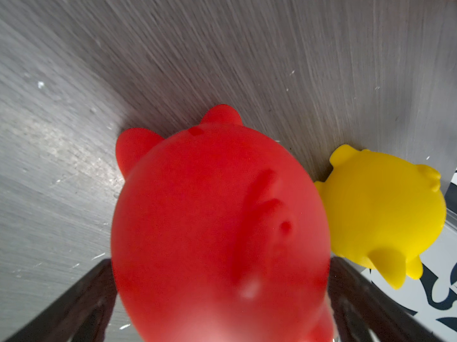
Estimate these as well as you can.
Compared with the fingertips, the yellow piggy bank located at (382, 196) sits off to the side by one hundred forty-six millimetres right.
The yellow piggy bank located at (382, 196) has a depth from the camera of one hundred eighty-nine millimetres.
